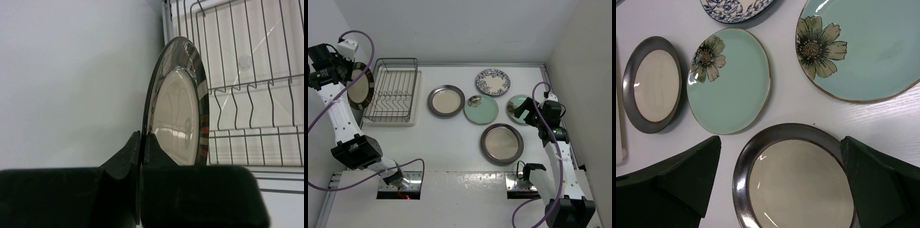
- How far must the fingertips go to be at the dark-rimmed cream plate at (795, 186)? Round it. Tell me briefly.
- 8 inches, roughly.
